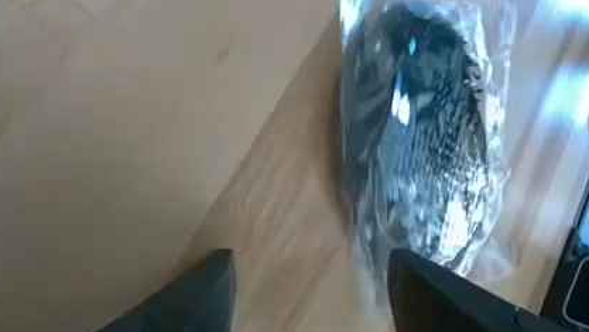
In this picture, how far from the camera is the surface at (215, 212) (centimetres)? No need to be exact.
11 centimetres
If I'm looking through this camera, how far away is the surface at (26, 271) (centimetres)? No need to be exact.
8 centimetres
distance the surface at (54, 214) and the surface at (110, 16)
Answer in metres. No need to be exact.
0.04 metres
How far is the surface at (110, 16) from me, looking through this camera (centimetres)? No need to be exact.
9 centimetres
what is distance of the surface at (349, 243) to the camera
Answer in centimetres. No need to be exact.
14 centimetres
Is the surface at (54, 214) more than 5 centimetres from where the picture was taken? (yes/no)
yes
